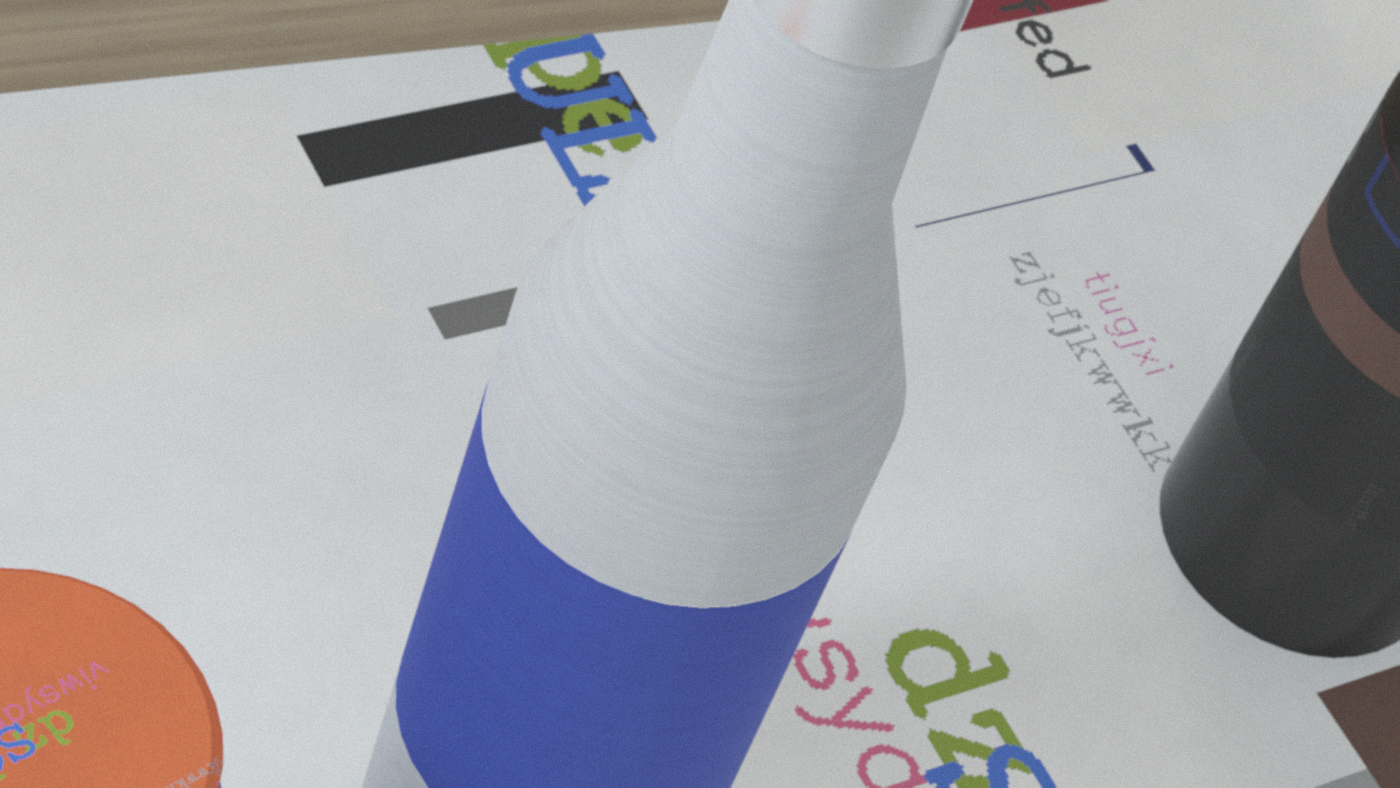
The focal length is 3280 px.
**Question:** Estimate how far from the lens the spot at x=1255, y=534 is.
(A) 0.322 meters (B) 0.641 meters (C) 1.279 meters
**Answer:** (B)

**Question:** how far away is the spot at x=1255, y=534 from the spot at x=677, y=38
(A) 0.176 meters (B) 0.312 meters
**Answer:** (A)

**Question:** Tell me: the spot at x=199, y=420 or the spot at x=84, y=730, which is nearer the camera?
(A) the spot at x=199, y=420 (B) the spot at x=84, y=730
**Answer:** (B)

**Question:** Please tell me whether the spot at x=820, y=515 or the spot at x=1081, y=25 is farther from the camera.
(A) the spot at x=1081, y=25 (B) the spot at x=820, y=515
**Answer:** (A)

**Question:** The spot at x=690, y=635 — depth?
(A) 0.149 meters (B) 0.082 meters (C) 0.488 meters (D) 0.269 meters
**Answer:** (C)

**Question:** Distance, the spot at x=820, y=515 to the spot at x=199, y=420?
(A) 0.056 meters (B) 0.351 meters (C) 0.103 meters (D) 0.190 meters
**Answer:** (D)

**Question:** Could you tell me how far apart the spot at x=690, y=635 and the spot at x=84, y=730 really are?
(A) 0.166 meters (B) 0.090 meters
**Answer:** (B)

